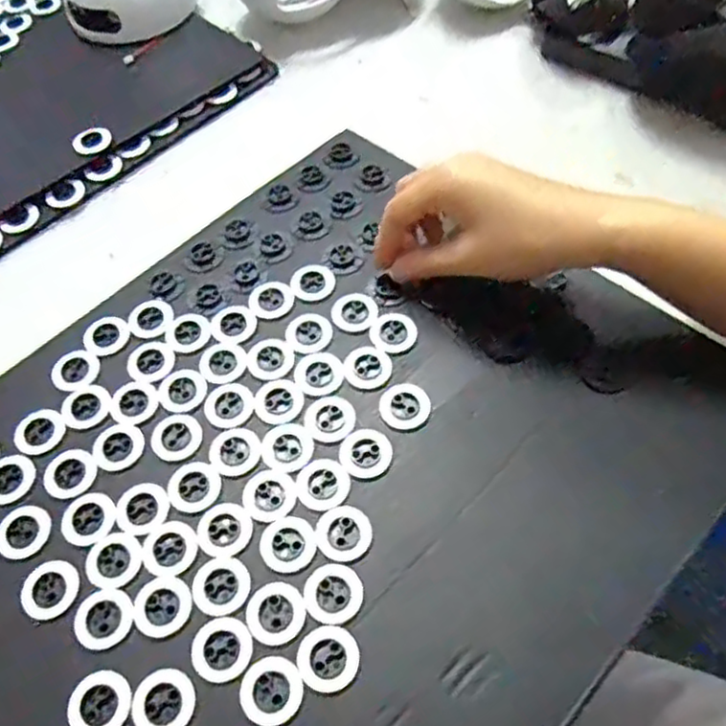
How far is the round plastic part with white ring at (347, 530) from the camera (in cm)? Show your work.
Endpoints: (315, 533), (372, 533)
Real size ≈ 3.0 cm
Apparent size = 372 − 315 = 57 px
Focal length ≈ 690 px
Depth = focal length × real size ÷ apparent size = 690 × 3.0 ÷ 57 = 36.3 cm
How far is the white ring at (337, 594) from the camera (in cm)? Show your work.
Endpoints: (333, 563), (333, 625)
Real size ≈ 3.0 cm
Apparent size = 625 − 563 = 62 px
Depth = focal length × real size ÷ apparent size = 690 × 3.0 ÷ 62 = 33.4 cm
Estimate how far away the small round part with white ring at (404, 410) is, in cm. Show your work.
Endpoints: (378, 407), (431, 407)
Real size ≈ 3.0 cm
Apparent size = 431 − 378 = 53 px
Depth = focal length × real size ÷ apparent size = 690 × 3.0 ÷ 53 = 39.1 cm
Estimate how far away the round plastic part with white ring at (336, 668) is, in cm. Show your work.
Endpoints: (328, 625), (328, 694)
Real size ≈ 3.2 cm
Apparent size = 694 − 625 = 69 px
Depth = focal length × real size ÷ apparent size = 690 × 3.2 ÷ 69 = 32.0 cm
